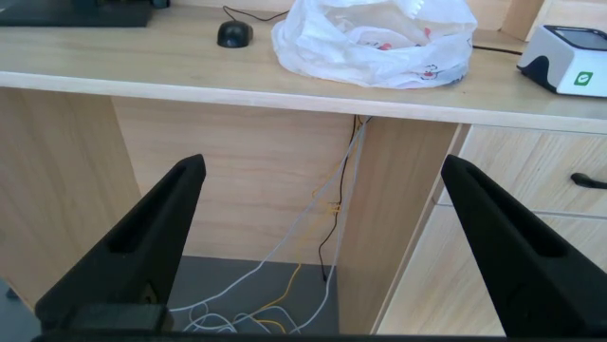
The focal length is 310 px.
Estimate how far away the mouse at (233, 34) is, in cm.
52.9
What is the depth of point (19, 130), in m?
0.650
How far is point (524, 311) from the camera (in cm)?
8.3
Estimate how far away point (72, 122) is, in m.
0.787
